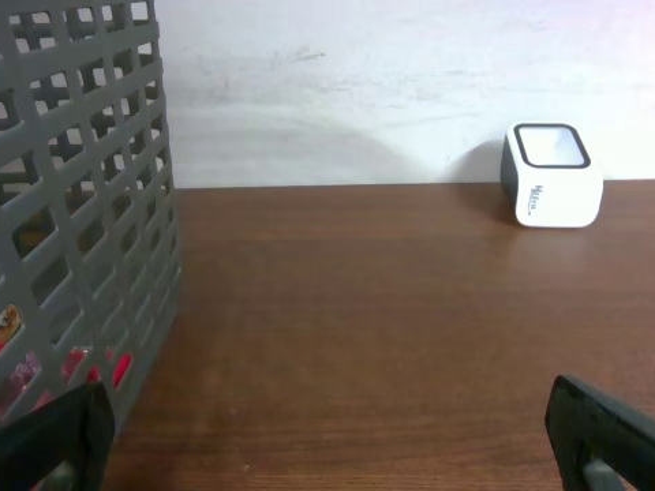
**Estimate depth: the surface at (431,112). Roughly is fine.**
approximately 58 centimetres

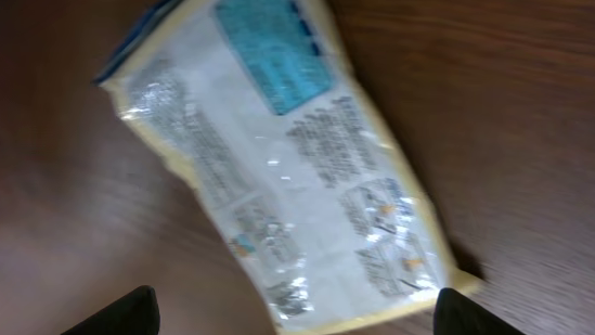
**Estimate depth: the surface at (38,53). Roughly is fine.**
approximately 27 centimetres

